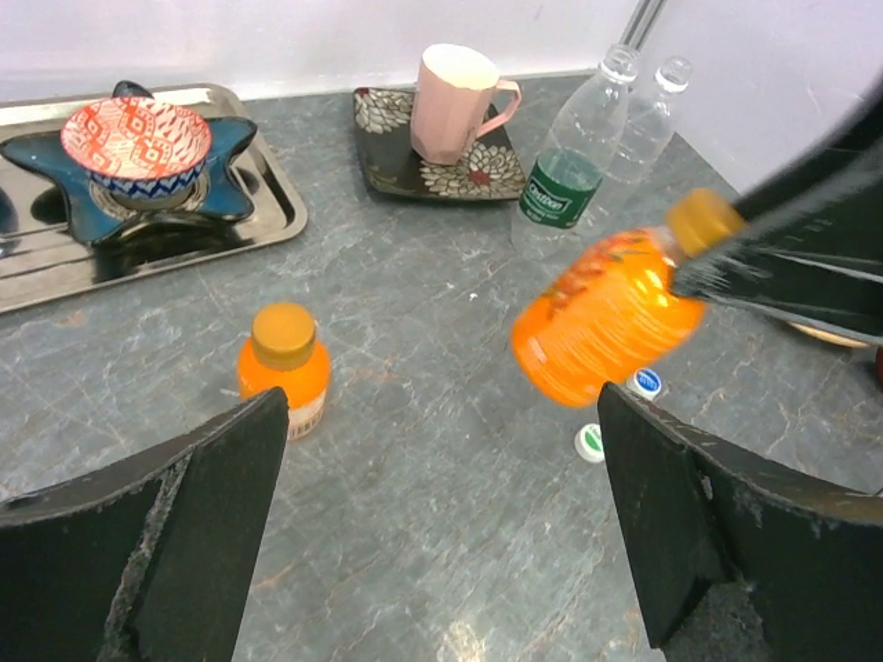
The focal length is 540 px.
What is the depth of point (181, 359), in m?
0.439
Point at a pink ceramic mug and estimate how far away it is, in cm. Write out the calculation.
Location: (458, 82)
Opposite edges: (457, 160), (475, 51)
Size in the image = sqrt((475 - 457)^2 + (160 - 51)^2) = 110 px
Actual size: about 11.8 cm
Depth = focal length * actual size / size in the image = 540 * 11.8 / 110 = 57.9 cm
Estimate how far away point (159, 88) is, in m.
0.607
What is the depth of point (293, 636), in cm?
34.9
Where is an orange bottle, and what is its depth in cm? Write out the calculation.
Location: (609, 317)
Opposite edges: (523, 370), (743, 223)
Size in the image = sqrt((743 - 523)^2 + (370 - 223)^2) = 265 px
Actual size: about 12.0 cm
Depth = focal length * actual size / size in the image = 540 * 12.0 / 265 = 24.5 cm
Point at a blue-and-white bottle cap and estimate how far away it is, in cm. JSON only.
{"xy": [651, 386], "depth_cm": 52.2}
